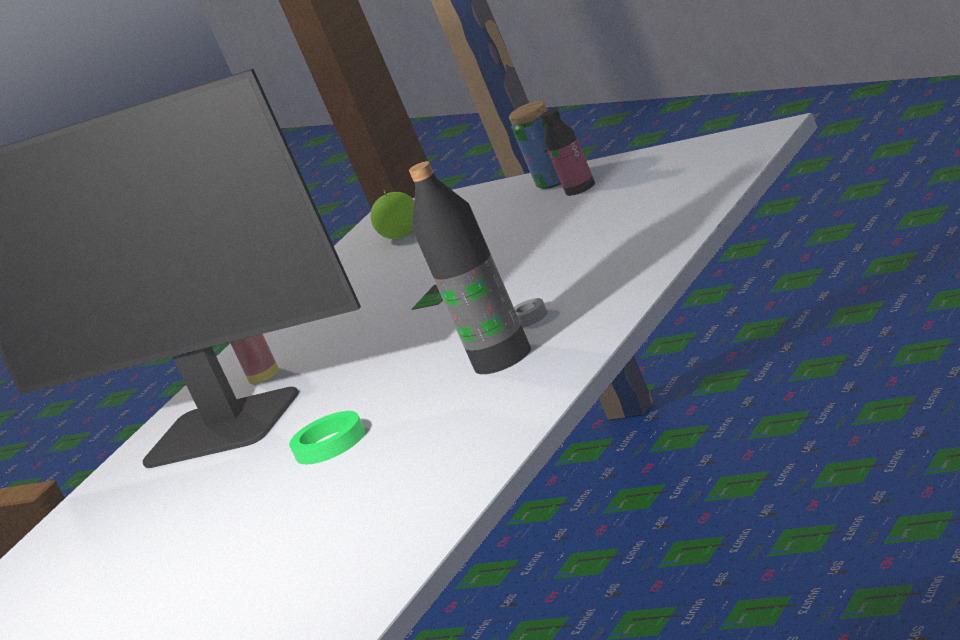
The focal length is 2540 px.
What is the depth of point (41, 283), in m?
3.81
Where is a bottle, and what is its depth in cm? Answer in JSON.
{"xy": [466, 275], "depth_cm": 354.4}
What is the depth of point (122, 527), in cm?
362.4
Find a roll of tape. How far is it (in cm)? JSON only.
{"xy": [329, 446], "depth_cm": 353.9}
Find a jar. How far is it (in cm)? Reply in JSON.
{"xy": [534, 143], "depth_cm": 424.1}
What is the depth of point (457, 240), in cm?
352.8
